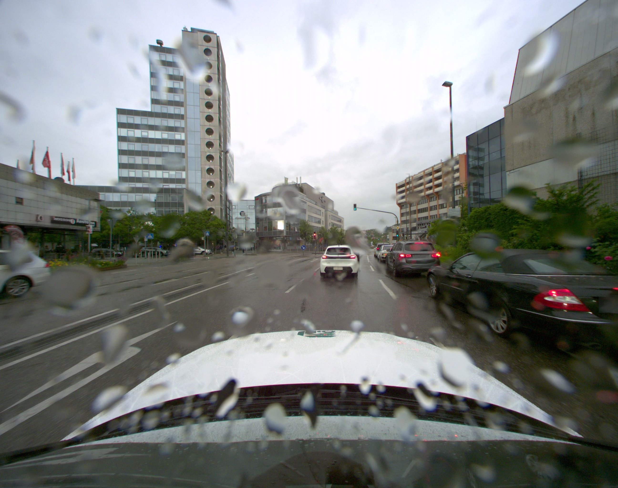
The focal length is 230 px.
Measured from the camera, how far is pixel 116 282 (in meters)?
9.31

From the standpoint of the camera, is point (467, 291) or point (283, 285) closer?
point (467, 291)

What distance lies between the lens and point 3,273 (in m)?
6.59

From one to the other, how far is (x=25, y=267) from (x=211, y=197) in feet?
199

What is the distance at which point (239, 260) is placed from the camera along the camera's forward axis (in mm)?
22017

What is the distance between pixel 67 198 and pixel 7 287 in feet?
81.2

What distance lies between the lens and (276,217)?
64.7m

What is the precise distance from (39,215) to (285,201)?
156ft

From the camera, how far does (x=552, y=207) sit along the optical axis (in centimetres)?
785

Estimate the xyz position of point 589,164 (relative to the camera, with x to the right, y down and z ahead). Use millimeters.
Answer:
(15143, -4211, 12663)

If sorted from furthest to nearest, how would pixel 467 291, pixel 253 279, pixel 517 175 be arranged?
pixel 517 175 → pixel 253 279 → pixel 467 291

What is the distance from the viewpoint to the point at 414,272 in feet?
31.7

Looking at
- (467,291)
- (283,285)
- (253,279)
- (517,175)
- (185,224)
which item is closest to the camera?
(467,291)

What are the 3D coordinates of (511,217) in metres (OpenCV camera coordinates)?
(12.32, -1.52, 14.40)

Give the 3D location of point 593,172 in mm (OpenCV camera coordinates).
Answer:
(15228, -3776, 12571)

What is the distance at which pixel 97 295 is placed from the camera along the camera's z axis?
6.84m

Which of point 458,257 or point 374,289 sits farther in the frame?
point 374,289

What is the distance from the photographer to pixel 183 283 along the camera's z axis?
352 inches

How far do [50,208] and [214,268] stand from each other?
2109 centimetres

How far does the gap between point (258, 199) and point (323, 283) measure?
61747mm

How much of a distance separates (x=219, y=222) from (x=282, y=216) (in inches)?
670

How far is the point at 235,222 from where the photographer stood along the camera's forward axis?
7372 centimetres
